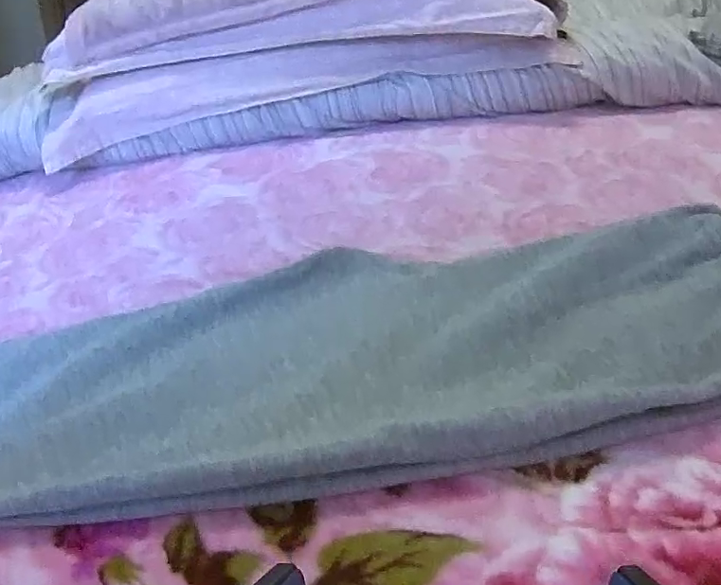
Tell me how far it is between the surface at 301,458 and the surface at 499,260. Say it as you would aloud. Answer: ten inches
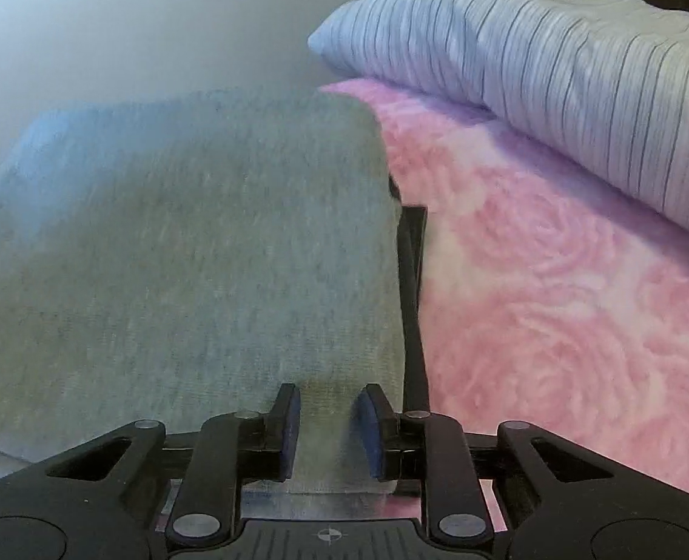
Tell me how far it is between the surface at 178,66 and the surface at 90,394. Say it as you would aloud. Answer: fifty inches
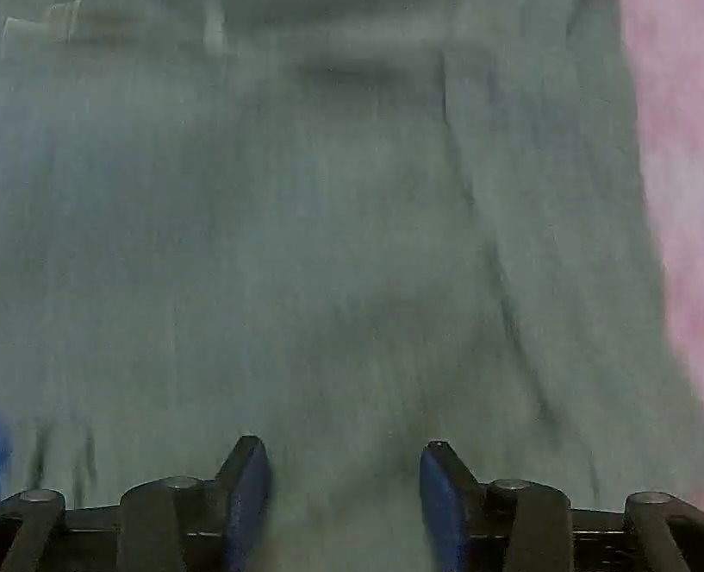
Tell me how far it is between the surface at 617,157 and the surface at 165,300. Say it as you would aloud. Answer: six inches
